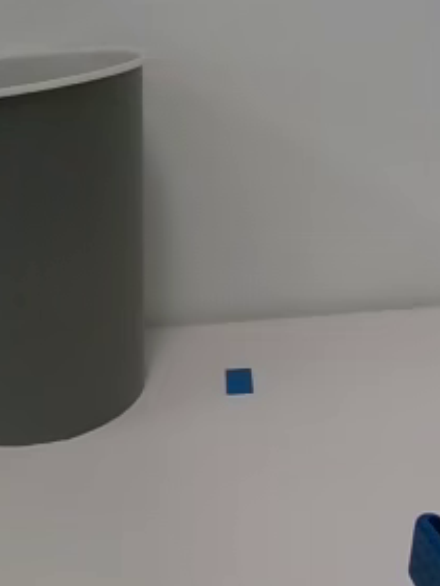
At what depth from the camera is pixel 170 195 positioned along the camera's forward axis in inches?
25.69

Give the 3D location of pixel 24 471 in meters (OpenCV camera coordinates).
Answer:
(-0.121, 0.111, 0.498)

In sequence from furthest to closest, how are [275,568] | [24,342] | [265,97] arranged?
1. [265,97]
2. [24,342]
3. [275,568]

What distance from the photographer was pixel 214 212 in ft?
2.167

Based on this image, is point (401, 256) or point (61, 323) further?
point (401, 256)

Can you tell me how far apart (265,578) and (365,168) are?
353 millimetres

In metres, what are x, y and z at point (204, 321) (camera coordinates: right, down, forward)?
(-0.014, 0.024, 0.695)

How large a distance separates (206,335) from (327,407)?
0.469ft

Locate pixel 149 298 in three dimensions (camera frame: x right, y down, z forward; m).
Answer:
(-0.059, 0.004, 0.685)

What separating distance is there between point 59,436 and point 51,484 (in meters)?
0.049

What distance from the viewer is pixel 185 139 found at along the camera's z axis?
63.6 centimetres

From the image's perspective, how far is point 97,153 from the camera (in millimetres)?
474

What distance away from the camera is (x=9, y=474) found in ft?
1.626

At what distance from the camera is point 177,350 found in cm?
64.8

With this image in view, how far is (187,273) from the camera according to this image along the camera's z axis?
679 millimetres

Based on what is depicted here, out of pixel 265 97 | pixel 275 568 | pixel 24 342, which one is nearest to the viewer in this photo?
pixel 275 568

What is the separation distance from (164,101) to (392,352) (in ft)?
0.826

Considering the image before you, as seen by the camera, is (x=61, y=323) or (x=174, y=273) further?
(x=174, y=273)

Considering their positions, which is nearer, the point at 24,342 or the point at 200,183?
the point at 24,342

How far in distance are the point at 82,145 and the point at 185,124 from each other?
7.13 inches

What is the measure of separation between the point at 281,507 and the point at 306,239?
0.890 ft

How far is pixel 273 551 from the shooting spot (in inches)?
16.71

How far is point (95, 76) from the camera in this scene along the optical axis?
0.455 meters
